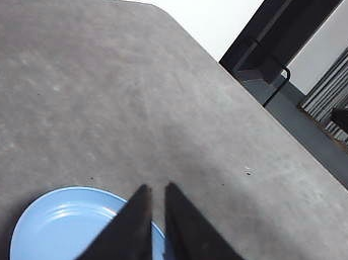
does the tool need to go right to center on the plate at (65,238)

no

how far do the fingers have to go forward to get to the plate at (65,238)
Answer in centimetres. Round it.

Along the tool axis, the plate at (65,238) sits beyond the tool tip by 31cm.

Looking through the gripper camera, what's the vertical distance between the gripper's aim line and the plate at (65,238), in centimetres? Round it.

The TCP, moving up or down in the tool frame to center on the plate at (65,238), needs to go 26cm down.

